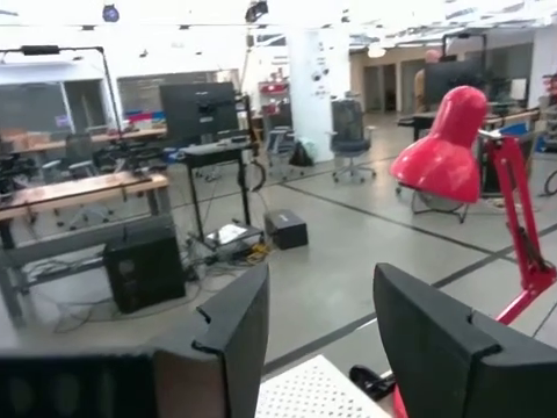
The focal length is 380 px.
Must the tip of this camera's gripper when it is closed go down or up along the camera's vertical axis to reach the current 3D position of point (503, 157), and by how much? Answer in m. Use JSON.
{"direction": "up", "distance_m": 0.089}

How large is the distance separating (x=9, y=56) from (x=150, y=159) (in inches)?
52.90

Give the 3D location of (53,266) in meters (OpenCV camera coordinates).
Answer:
(-1.645, 0.421, 2.772)

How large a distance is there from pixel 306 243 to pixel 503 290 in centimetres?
162.8

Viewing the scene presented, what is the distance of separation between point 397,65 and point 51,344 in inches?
220.26

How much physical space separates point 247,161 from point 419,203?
198.8 centimetres

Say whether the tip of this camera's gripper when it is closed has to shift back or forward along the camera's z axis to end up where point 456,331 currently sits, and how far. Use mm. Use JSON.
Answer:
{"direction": "back", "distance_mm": 44}

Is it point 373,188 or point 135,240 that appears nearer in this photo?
point 135,240

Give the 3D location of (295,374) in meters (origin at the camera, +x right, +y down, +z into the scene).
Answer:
(0.024, 0.236, 0.532)

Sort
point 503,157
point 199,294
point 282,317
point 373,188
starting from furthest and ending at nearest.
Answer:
point 373,188, point 199,294, point 282,317, point 503,157

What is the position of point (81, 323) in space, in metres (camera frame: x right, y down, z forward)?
(-1.277, 0.743, 2.449)

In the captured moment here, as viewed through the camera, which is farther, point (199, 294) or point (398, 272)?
point (199, 294)

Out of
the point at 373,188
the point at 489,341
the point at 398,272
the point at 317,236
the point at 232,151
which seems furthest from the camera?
the point at 373,188

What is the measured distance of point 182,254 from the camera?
3149mm

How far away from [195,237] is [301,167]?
3102 mm

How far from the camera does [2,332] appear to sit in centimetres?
240.3

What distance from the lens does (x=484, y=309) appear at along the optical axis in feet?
7.34

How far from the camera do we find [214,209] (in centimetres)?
432.4

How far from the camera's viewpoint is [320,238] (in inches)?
139.45

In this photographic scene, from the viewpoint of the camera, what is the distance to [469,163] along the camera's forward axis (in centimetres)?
46.4

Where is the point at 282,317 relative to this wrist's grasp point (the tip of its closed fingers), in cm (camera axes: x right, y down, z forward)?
(1.5, 67.6, 229.6)

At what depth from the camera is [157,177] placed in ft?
9.42

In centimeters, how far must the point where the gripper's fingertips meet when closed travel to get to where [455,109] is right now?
43.5

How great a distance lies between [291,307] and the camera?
2496mm

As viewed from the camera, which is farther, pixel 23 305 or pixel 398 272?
pixel 23 305

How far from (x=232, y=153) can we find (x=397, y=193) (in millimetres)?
2323

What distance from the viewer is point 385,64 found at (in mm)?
5767
